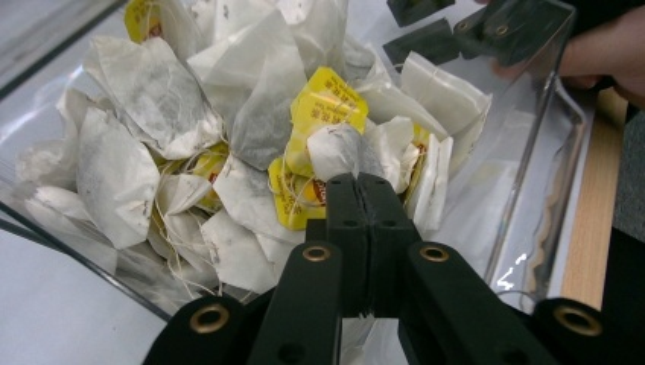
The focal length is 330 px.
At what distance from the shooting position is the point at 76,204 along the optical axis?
131 millimetres

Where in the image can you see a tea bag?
(339, 149)

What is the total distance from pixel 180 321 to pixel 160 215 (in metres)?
0.07

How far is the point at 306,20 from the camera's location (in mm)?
126

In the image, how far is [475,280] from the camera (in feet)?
0.20

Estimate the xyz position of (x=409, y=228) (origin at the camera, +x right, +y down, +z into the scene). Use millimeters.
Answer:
(21, 11, 79)

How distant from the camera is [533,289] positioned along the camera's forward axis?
167 mm

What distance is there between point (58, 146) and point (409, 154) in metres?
0.14

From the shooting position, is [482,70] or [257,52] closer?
[257,52]

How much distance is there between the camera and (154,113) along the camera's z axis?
12.4cm

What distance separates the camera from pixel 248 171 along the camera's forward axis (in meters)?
0.12

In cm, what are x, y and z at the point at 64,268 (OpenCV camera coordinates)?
(-12.8, 4.3, 16.3)

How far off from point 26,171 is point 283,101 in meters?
0.11

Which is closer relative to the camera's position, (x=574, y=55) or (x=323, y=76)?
(x=323, y=76)

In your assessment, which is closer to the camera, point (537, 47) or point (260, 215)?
point (260, 215)

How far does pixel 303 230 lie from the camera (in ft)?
0.33

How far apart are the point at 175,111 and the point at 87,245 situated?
58 mm

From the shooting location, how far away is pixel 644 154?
0.96 meters
